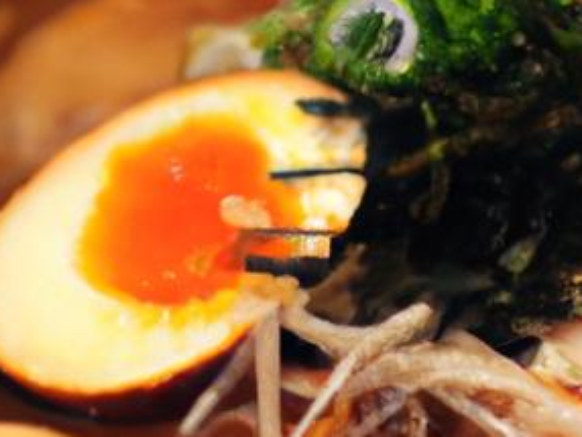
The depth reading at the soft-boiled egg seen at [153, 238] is 28.0 cm.
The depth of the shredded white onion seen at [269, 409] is 26.1 cm.
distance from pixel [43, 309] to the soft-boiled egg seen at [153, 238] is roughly 1.7 cm
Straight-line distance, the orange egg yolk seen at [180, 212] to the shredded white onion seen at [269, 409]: 3.4 cm.
